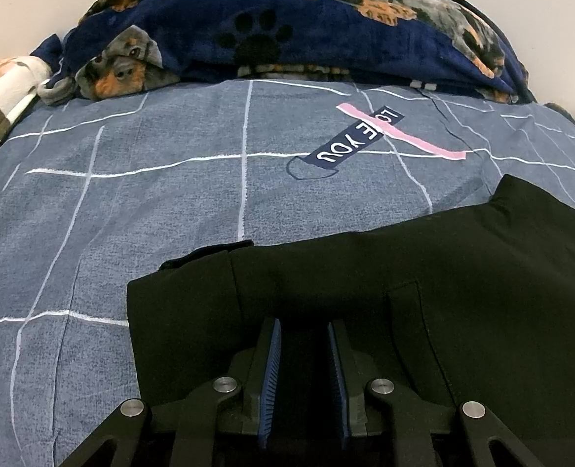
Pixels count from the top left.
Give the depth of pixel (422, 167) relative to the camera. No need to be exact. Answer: Roughly 23 cm.
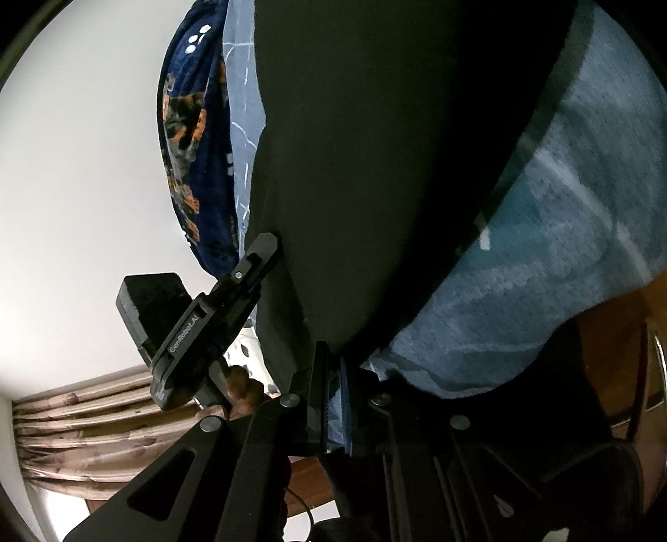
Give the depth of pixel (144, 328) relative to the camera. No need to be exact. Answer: Roughly 14 cm.
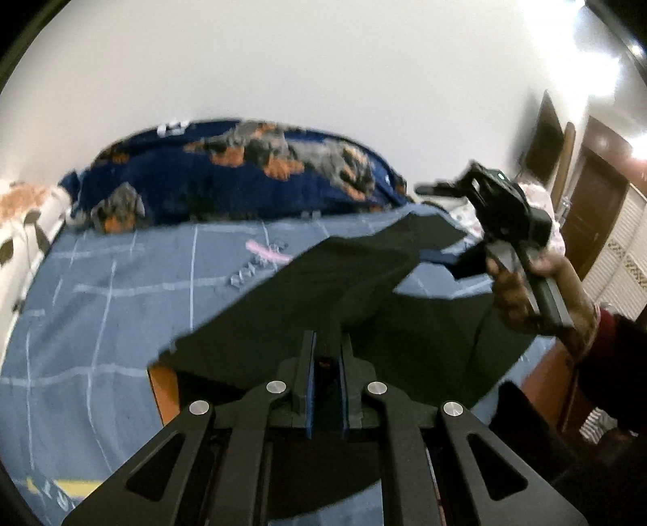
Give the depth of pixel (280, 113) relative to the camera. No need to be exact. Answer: Roughly 51 cm.
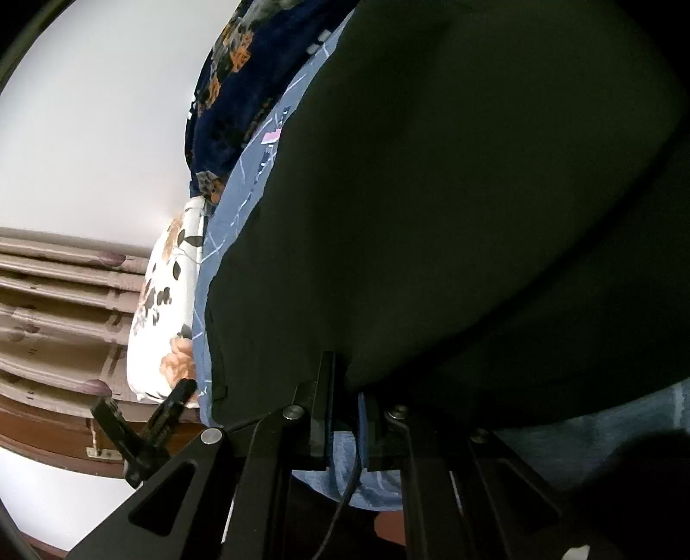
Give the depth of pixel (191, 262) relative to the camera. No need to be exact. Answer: Roughly 51 cm.
